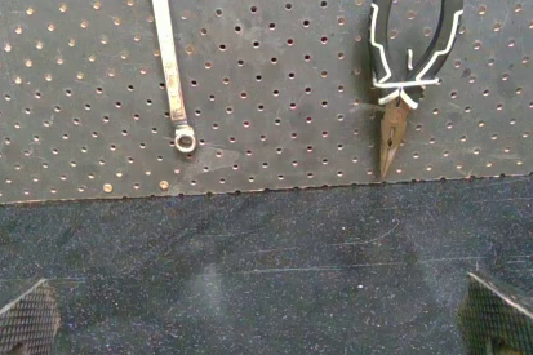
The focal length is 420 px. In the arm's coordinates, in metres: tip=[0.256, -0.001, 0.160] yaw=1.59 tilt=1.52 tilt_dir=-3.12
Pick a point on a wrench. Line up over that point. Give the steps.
Wrench: pixel (167, 30)
Where the gripper would land: below the picture
Gap right in the picture ≈ -0.075 m
Gap up in the picture ≈ 0.247 m
Picture right, in the arm's axes = (cos(yaw), sin(yaw)) = (cos(1.59), sin(1.59)) = (-0.019, 1.000)
Picture up, in the arm's axes = (-sin(yaw), cos(yaw)) = (-1.000, -0.019)
Move = gap right * picture right + gap up * picture up = -0.075 * (-0.019, 1.000) + 0.247 * (-1.000, -0.019) = (-0.246, -0.080) m
Target = tip + move = (0.256, -0.001) + (-0.246, -0.080) = (0.010, -0.081) m
Distance to move = sqrt((-0.246)^2 + (-0.080)^2) = 0.259 m
Lined up before moving (within 0.02 m)? 0.259 >= 0.02, so no
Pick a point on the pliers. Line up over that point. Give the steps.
Pliers: pixel (381, 39)
Where the gripper would land: below the picture
Gap right in the picture ≈ 0.079 m
Gap up in the picture ≈ 0.228 m
Picture right, in the arm's axes = (cos(yaw), sin(yaw)) = (cos(1.59), sin(1.59)) = (-0.019, 1.000)
Picture up, in the arm's axes = (-sin(yaw), cos(yaw)) = (-1.000, -0.019)
Move = gap right * picture right + gap up * picture up = 0.079 * (-0.019, 1.000) + 0.228 * (-1.000, -0.019) = (-0.230, 0.075) m
Target = tip + move = (0.256, -0.001) + (-0.230, 0.075) = (0.026, 0.074) m
Distance to move = sqrt((-0.230)^2 + 0.075^2) = 0.242 m
Lined up before moving (within 0.02 m)? 0.242 >= 0.02, so no
